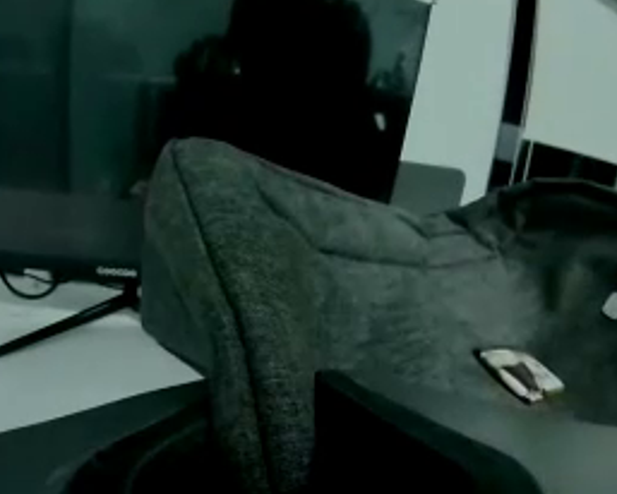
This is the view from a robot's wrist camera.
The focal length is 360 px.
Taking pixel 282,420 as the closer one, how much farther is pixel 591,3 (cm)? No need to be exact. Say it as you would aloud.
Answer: seventy-eight centimetres
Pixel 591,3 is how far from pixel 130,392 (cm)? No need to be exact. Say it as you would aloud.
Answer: one hundred fifty-five centimetres
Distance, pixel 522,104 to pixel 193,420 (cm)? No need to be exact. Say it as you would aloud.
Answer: one hundred twelve centimetres
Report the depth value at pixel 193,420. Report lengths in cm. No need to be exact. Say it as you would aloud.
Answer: eight centimetres
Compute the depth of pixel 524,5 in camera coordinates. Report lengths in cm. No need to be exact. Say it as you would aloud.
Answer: eighty-one centimetres
